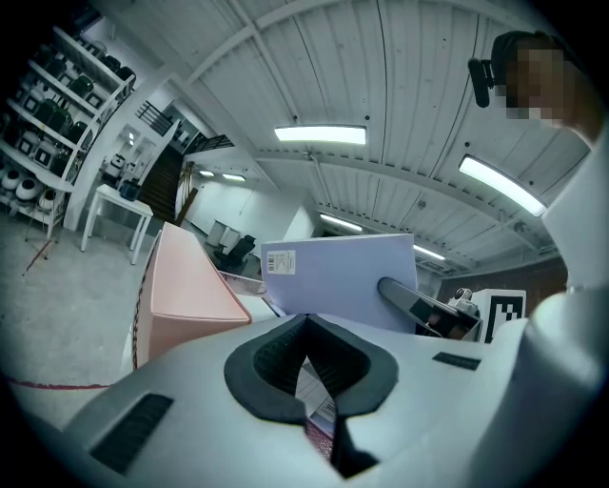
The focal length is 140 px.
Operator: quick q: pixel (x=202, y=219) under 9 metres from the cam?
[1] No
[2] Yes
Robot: 2
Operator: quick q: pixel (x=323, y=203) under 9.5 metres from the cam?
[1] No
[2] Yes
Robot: 2
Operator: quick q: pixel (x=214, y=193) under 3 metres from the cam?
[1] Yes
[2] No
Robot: 2
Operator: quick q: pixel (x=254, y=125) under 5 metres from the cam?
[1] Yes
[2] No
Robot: 1
